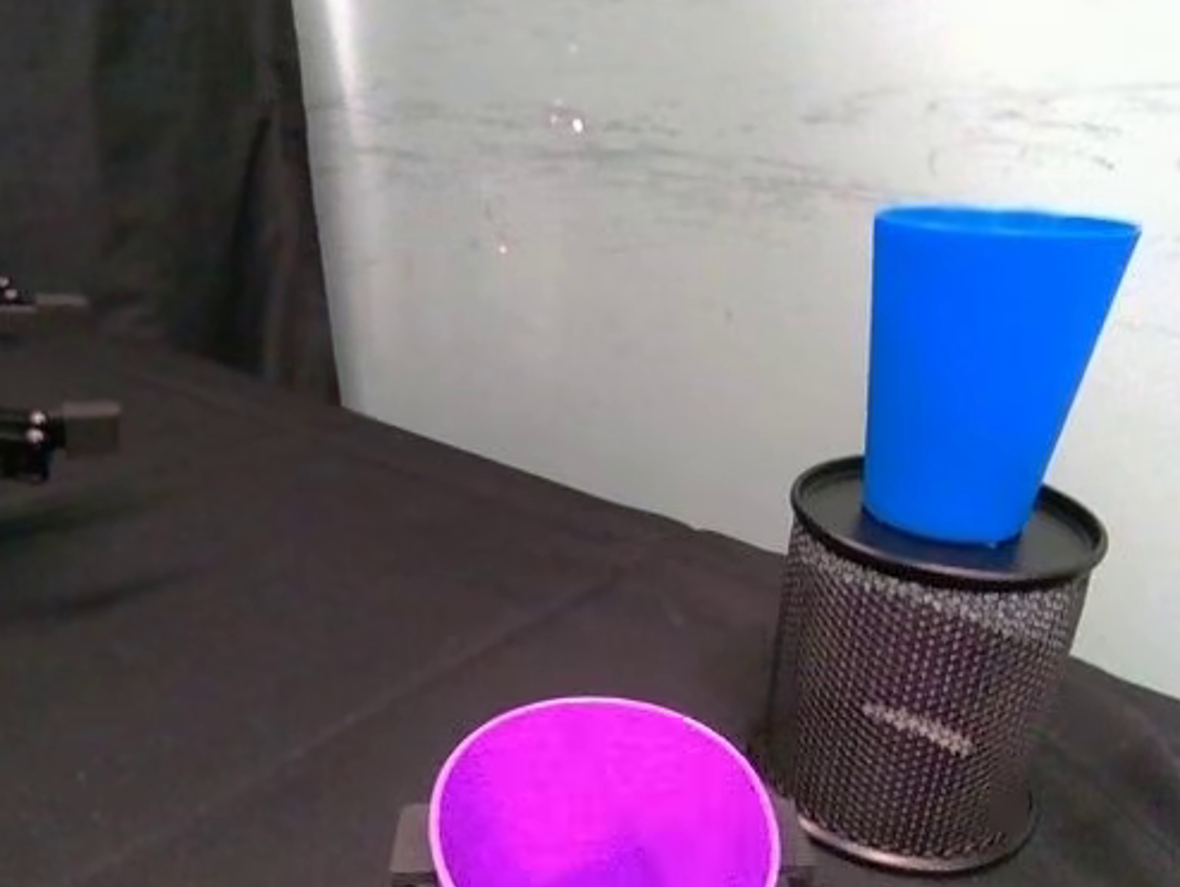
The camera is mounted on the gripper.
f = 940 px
Prompt: From this vantage point, how far off is the blue cup in centimetres?
Response: Approximately 22.1 cm.

Prompt: wondering how long the blue cup is
In centimetres, please.
Response: Approximately 9.4 cm.

